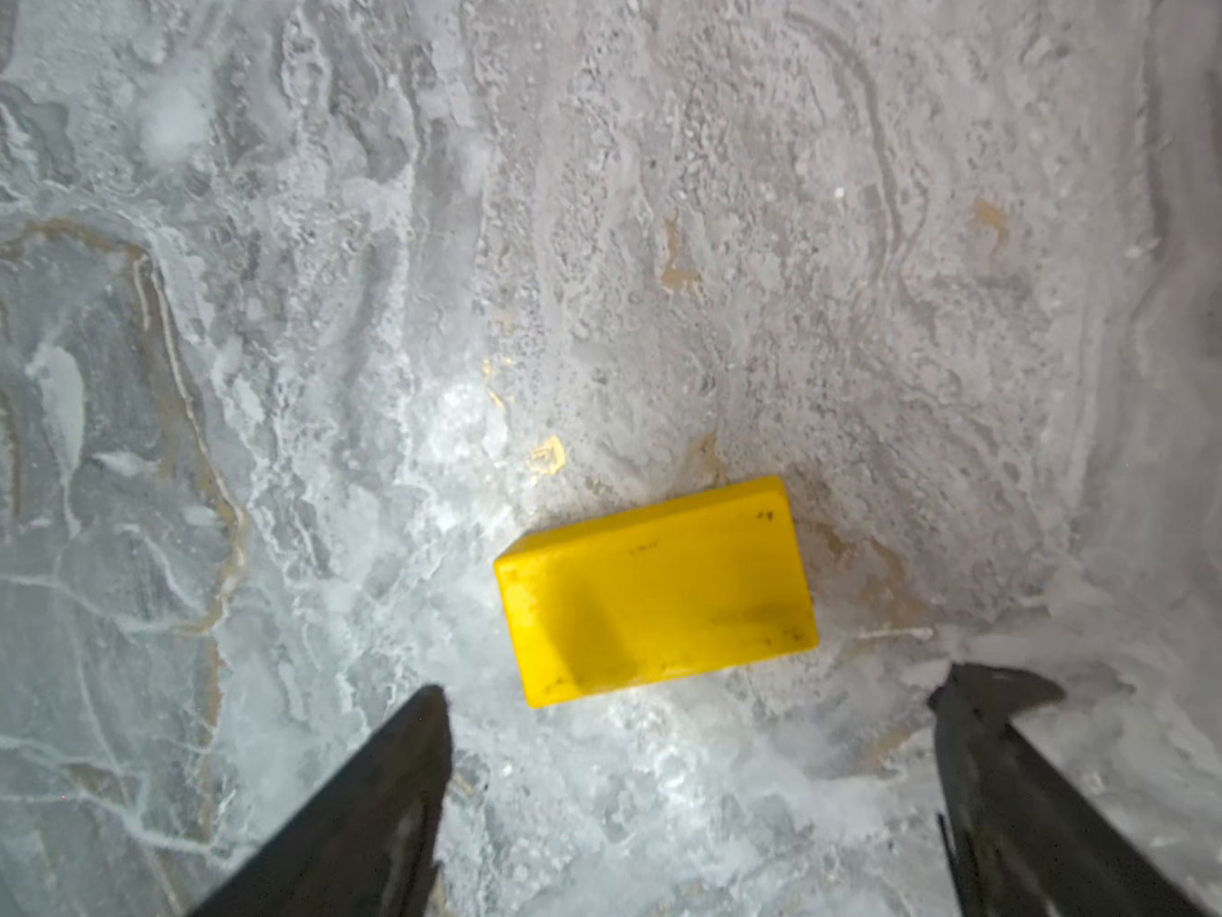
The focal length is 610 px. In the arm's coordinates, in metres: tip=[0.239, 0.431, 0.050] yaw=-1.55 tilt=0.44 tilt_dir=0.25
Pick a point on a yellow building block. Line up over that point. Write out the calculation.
Yellow building block: at (659, 586)
Spot straight below the gripper: (714, 654)
Error right in the image ~ -0.011 m
Error up in the image ~ 0.011 m
Image right, in the arm's axes = (cos(yaw), sin(yaw)) = (cos(-1.55), sin(-1.55)) = (0.021, -1.000)
Image up, in the arm's axes = (-sin(yaw), cos(yaw)) = (1.000, 0.021)
Move = error right * image right + error up * image up = -0.011 * (0.021, -1.000) + 0.011 * (1.000, 0.021) = (0.011, 0.011) m
Goal = tip + move = (0.239, 0.431) + (0.011, 0.011) = (0.250, 0.442) m
Distance to move = sqrt(0.011**2 + 0.011**2) = 0.016 m
Lined up before moving (within 0.02 m)? 0.016 < 0.02, so yes
